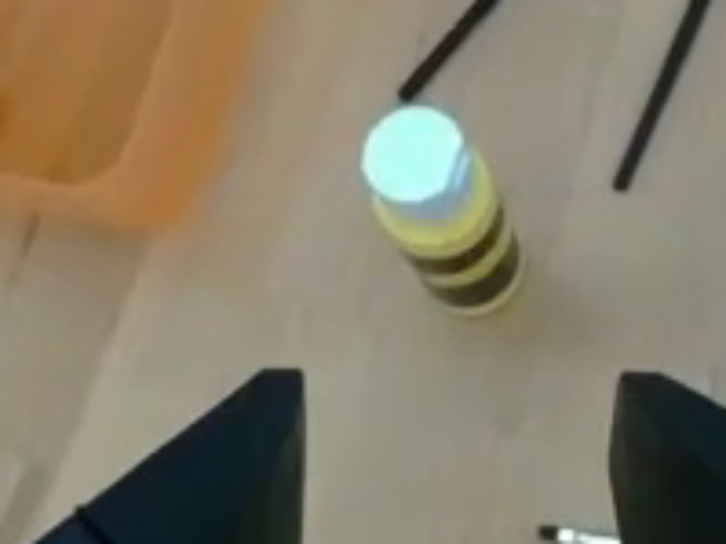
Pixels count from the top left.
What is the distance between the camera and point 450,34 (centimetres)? 41.8
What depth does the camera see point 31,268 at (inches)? 17.2
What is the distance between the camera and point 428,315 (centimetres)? 39.4
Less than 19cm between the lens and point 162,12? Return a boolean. False
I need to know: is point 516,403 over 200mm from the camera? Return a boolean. True
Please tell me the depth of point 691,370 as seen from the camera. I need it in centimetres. 36.8
